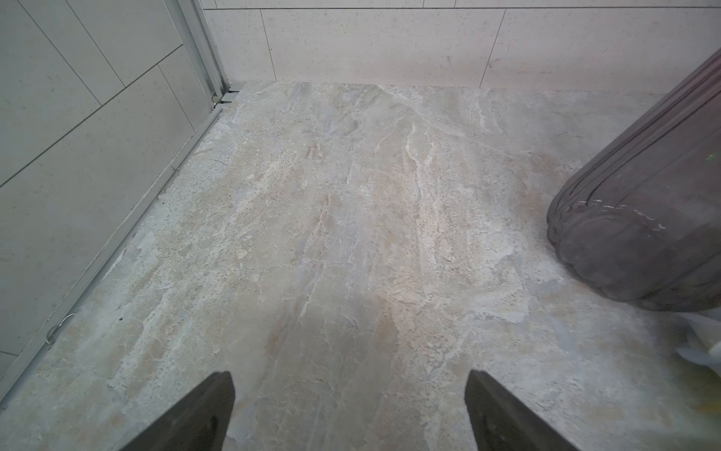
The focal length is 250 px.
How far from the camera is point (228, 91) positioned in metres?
0.39

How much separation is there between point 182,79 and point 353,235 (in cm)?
32.0

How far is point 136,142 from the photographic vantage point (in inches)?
11.18

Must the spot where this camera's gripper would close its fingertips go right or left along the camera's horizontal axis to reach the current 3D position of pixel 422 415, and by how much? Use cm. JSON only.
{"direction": "right", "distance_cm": 3.9}

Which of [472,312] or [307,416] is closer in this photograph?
[307,416]

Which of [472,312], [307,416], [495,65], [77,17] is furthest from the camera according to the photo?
[495,65]

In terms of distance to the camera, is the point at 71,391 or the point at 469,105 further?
the point at 469,105

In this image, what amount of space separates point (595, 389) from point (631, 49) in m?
0.38

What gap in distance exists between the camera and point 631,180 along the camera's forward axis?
0.14 metres

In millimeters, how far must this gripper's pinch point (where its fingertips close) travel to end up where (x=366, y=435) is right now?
64

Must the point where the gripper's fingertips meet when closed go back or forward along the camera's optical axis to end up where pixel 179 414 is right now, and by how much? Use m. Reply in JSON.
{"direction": "back", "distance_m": 0.025}

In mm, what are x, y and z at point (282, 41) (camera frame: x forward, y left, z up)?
(342, 93, 245)

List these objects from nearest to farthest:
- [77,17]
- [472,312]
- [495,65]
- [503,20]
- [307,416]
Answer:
[307,416] < [472,312] < [77,17] < [503,20] < [495,65]

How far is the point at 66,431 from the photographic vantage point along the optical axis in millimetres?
140

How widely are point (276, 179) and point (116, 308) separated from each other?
0.15 metres

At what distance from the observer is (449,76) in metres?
0.34

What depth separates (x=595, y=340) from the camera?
0.16 m

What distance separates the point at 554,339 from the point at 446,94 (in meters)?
0.29

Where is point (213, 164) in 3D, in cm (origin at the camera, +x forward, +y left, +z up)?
(26.5, 14.4, 6.8)

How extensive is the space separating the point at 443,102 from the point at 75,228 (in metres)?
0.41

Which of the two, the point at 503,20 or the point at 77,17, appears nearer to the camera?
the point at 77,17

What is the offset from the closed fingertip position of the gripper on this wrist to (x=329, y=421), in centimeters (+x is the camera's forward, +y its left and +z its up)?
(4.3, 1.2, -4.5)

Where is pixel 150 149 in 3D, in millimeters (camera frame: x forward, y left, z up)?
(299, 238, 94)

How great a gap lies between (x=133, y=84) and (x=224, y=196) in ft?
0.56

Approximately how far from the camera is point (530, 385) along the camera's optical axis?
0.14 meters

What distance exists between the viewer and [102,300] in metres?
0.18

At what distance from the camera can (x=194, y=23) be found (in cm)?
32.8
